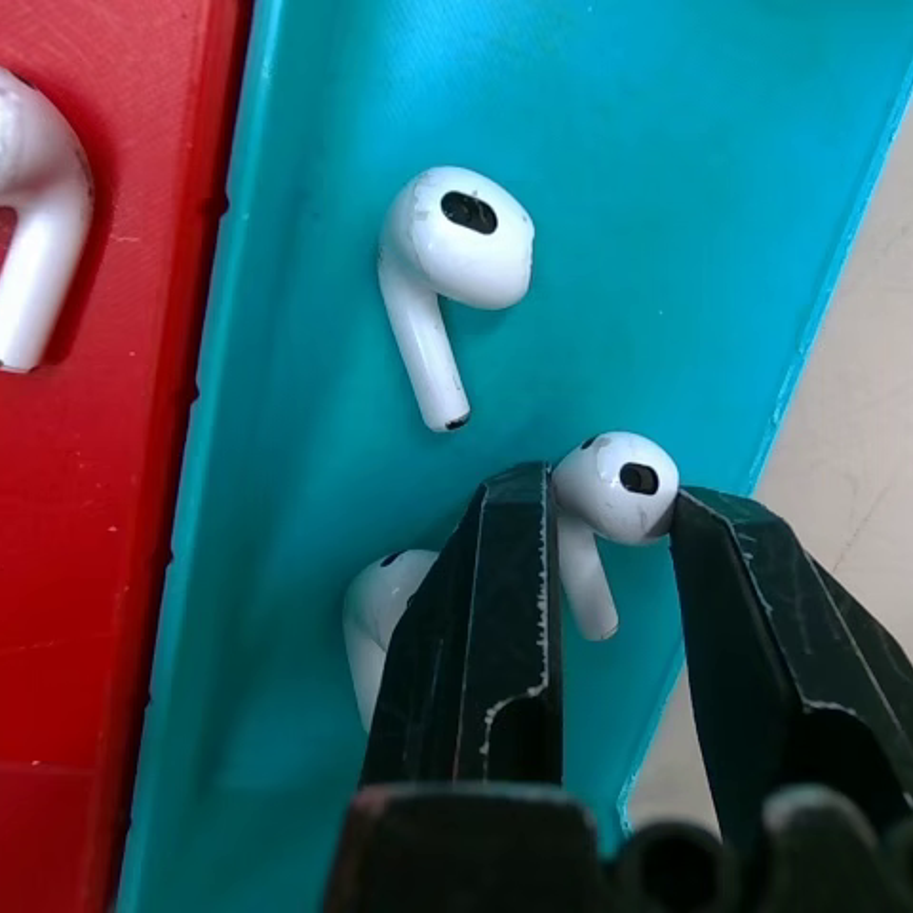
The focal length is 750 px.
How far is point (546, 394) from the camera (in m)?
0.101
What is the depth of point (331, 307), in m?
0.085
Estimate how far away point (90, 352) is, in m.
0.082
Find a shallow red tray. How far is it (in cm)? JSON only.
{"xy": [69, 451], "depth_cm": 8.5}
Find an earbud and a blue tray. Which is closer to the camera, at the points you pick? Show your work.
Earbud: pixel (23, 162), depth ≈ 6.9 cm
Blue tray: pixel (691, 147), depth ≈ 9.5 cm
Comparison: 6.9 < 9.5
Closer: earbud
